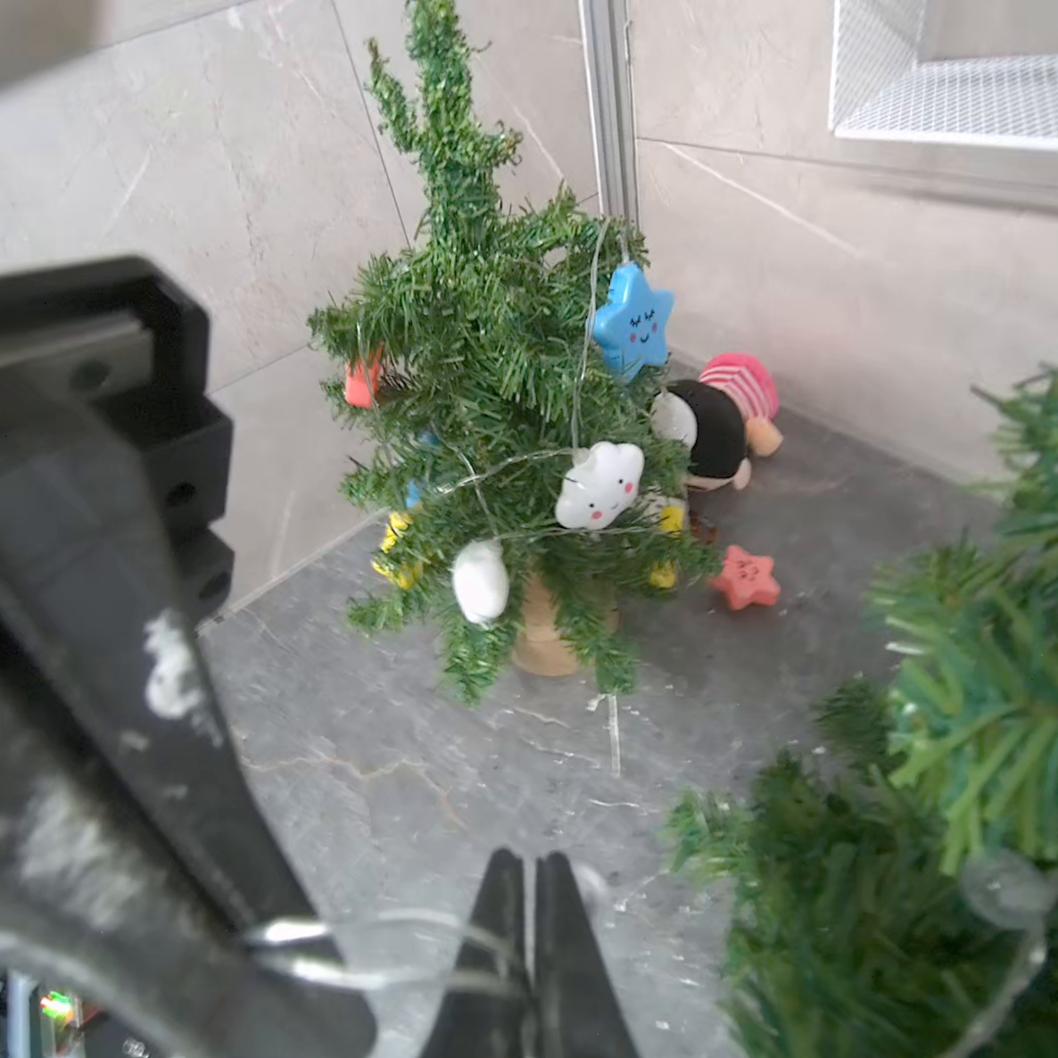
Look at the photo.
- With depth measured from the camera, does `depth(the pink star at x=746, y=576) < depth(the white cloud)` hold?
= no
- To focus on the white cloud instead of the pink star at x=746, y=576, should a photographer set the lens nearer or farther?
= nearer
